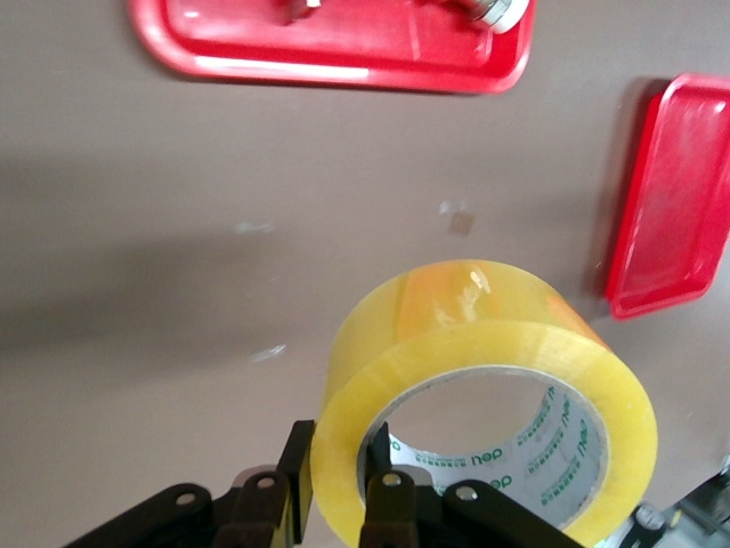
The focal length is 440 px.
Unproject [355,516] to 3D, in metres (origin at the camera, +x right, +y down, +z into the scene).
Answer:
(-0.004, 0.079, 0.147)

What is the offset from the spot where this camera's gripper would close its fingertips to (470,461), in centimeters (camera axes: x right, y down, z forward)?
(5.4, 1.6, 2.4)

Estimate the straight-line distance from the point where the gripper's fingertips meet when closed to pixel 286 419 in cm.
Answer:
33.0

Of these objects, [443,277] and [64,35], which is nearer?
[443,277]

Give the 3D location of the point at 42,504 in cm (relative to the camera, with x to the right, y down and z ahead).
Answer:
(-28.4, 19.6, 38.3)

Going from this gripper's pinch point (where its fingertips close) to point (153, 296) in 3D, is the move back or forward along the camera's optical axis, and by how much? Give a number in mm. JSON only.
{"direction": "forward", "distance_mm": 202}

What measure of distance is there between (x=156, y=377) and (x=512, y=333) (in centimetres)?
36.1

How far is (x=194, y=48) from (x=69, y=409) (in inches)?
12.01

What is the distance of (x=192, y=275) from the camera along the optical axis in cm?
37.6

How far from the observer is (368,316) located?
0.15 meters

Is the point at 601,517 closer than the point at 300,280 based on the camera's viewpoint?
Yes

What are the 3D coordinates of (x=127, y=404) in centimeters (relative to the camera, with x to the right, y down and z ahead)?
(-21.3, 11.1, 38.7)

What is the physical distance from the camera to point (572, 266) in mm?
606

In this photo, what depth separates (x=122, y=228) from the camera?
339 millimetres

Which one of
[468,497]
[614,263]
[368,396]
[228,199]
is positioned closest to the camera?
[468,497]

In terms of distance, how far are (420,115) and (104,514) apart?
482 millimetres

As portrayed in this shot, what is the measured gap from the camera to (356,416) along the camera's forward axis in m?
0.13

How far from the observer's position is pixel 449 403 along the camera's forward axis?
585 mm

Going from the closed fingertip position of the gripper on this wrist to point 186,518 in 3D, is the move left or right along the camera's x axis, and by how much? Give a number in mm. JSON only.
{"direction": "left", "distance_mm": 33}

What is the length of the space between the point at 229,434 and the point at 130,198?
24.9cm

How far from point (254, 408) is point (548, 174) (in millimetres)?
426

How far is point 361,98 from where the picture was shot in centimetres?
39.2

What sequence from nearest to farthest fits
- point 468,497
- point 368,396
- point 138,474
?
point 468,497, point 368,396, point 138,474

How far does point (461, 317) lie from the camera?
12.2 centimetres

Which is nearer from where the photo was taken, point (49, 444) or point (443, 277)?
point (443, 277)

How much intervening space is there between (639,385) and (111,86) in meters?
0.35

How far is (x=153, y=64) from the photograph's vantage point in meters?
0.31
